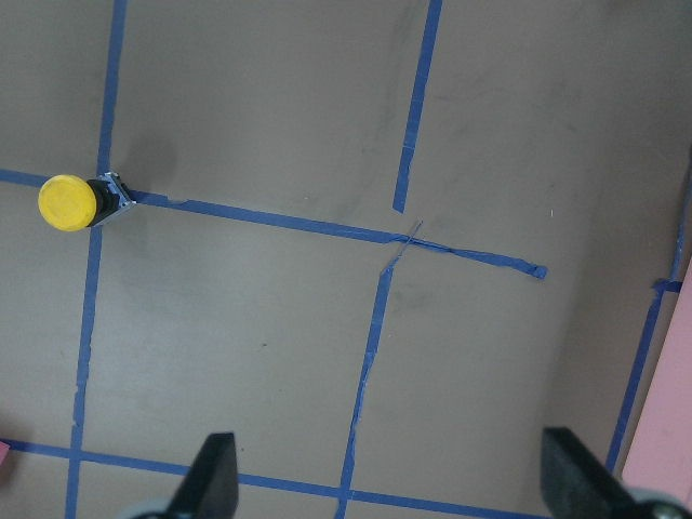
[request] Say whether the spot at pixel (x=397, y=493) is located less than 1000 millimetres from the camera that shot this. (Y/N)
[reply] Y
[request] Along the viewing direction, how far away is the spot at pixel (x=650, y=319) in mm?
[reply] 437 millimetres
[request] How far does the spot at pixel (x=477, y=183) lie from the point of view of this shot in mm?
[reply] 415 millimetres
[request] So how far away from us is the spot at pixel (x=204, y=359) in this picture in mm?
[reply] 434 millimetres
[request] does the camera sit more than 820 millimetres from the spot at pixel (x=271, y=117)
(Y/N)
[reply] N
[request] What's the distance between the spot at pixel (x=204, y=359) and the spot at pixel (x=520, y=409) in mm?
[reply] 282 millimetres
[request] From the camera's point of view, is the spot at pixel (x=520, y=409) more than 900 millimetres away? (Y/N)
[reply] N
[request] I want to know how far the spot at pixel (x=490, y=152) is from the camera. In mm, please.
[reply] 411 millimetres
